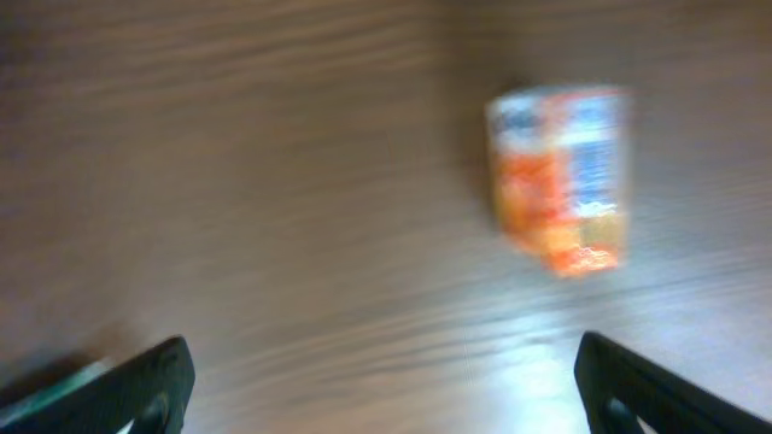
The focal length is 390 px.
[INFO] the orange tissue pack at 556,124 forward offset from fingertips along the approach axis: 0.080 meters
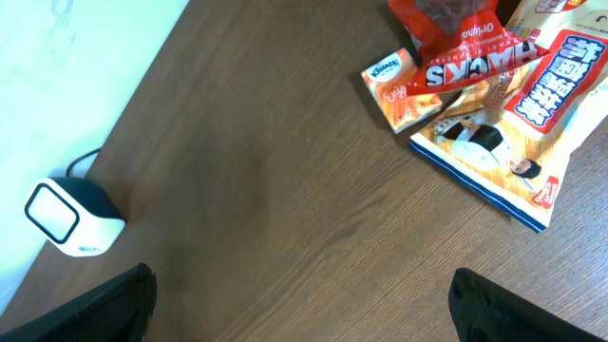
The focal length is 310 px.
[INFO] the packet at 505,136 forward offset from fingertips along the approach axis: 0.182 meters
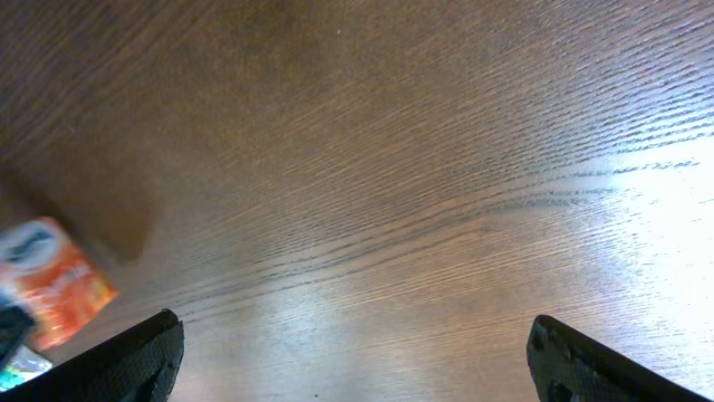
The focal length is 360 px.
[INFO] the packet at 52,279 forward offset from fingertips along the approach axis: 0.120 meters
